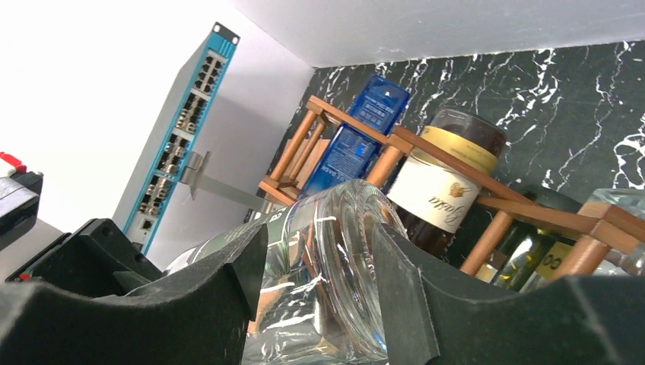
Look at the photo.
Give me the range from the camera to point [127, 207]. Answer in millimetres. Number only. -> 501
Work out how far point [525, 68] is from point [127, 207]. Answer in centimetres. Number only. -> 62.5
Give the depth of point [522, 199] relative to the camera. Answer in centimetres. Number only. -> 25.4
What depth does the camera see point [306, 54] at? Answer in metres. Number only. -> 0.875
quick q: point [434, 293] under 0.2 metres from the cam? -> Yes
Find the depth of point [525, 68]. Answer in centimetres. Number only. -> 47.0
